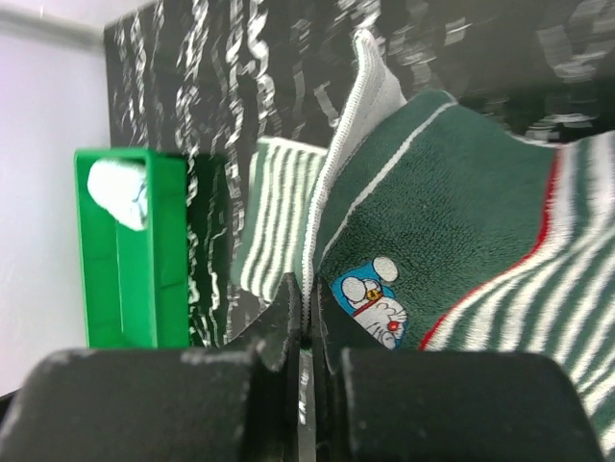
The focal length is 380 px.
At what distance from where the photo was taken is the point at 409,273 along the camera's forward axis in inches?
7.55

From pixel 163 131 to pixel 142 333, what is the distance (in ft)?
1.153

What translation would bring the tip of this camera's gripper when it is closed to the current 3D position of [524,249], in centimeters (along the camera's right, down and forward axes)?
(12.5, -1.1, 6.7)

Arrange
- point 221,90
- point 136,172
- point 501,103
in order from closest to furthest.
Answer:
1. point 501,103
2. point 221,90
3. point 136,172

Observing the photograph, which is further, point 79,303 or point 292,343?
point 79,303

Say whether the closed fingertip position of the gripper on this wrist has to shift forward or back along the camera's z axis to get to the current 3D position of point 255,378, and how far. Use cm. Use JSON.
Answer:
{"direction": "back", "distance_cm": 11.0}

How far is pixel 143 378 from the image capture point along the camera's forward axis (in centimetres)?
3.3

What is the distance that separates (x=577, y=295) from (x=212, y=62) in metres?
0.448

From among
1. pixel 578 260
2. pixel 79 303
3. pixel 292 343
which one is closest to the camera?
pixel 292 343

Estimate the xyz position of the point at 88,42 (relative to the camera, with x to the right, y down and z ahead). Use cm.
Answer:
(-38.3, -33.1, 64.1)

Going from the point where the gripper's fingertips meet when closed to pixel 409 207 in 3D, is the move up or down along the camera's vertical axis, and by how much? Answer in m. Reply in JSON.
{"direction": "up", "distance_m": 0.034}

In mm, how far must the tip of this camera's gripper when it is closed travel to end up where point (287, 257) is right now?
265

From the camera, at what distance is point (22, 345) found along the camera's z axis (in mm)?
625

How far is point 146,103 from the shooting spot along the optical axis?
570 millimetres

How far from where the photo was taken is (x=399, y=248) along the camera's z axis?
0.193 meters

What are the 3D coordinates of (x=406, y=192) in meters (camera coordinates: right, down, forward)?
(0.050, -0.023, 0.198)

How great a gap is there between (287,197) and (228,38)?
0.690 ft

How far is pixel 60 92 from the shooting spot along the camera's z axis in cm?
62.8

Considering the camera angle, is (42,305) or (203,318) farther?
(42,305)

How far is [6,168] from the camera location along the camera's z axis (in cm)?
58.5

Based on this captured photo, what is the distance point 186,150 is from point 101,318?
0.370m

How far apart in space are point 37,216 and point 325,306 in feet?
2.273

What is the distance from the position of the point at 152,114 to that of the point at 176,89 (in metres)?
0.072

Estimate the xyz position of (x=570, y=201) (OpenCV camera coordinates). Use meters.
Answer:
(0.155, -0.020, 0.222)

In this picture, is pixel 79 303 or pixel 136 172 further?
pixel 79 303

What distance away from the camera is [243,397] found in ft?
0.116

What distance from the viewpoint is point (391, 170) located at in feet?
0.646
